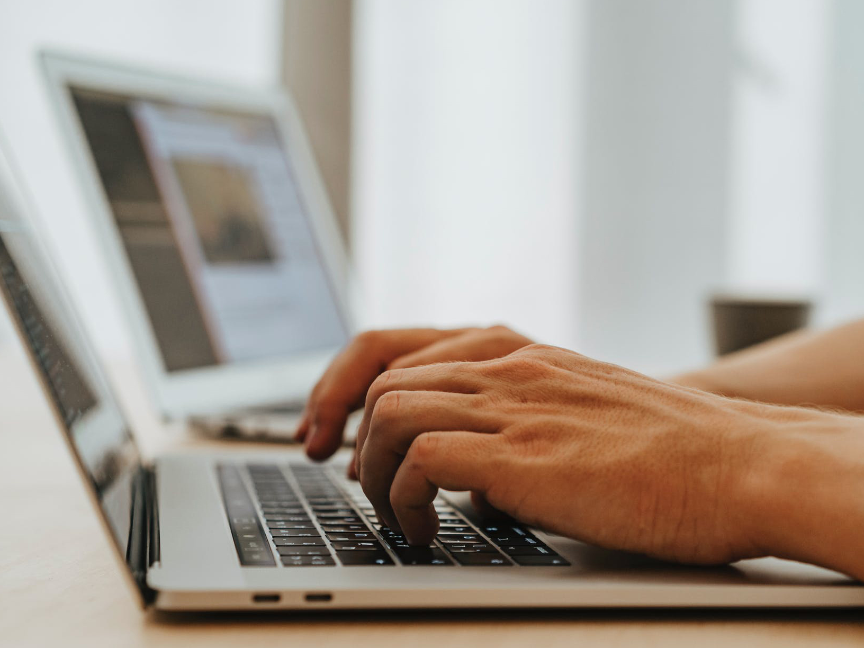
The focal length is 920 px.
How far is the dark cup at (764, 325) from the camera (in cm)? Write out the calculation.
Edges: (710, 326), (812, 311)
Physical size ≈ 13.3 cm
Size in the image = √((812 - 710)² + (326 - 311)²) = 103 px
Depth = focal length · physical size / size in the image = 920 · 13.3 / 103 = 118.8 cm
